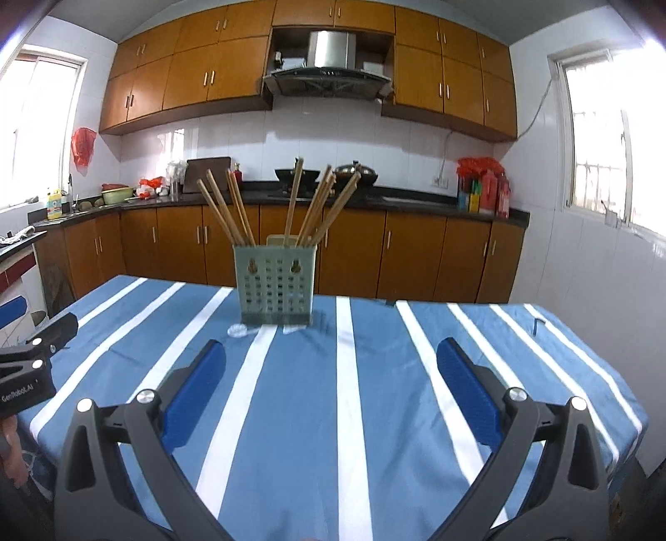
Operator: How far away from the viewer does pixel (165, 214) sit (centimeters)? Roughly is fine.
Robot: 143cm or so.
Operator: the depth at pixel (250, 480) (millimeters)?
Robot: Approximately 169mm.
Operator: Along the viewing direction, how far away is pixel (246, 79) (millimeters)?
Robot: Depth: 1332mm.
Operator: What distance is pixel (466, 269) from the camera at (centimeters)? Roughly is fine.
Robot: About 164cm.
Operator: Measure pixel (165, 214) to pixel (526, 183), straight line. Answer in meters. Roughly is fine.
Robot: ~2.68m
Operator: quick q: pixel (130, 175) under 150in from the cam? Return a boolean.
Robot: True
